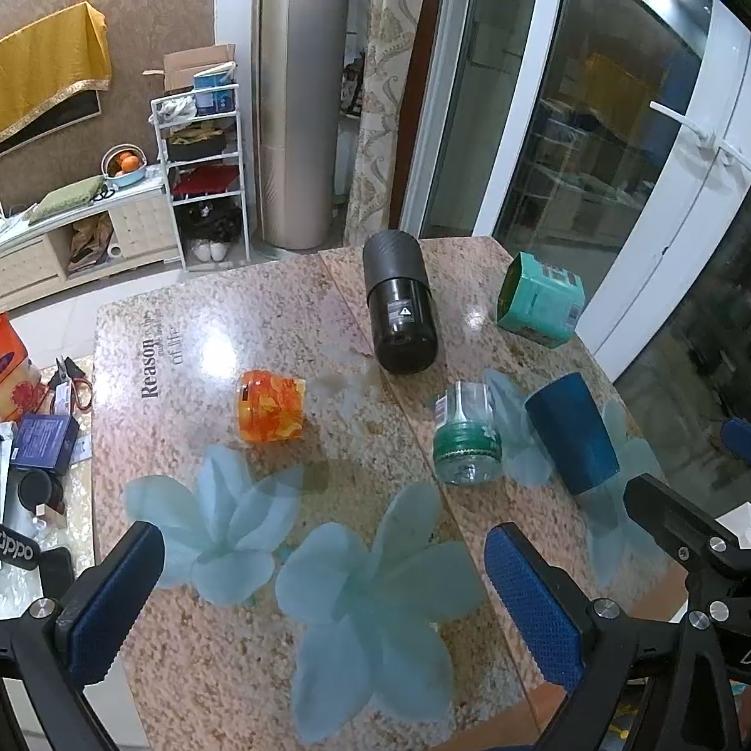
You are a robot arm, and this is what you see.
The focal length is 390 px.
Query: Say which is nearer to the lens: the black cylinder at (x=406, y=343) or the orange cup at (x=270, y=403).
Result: The orange cup
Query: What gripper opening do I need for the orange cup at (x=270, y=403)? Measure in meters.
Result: 0.055 m
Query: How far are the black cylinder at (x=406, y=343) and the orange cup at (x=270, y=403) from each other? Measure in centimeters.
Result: 14.5 cm
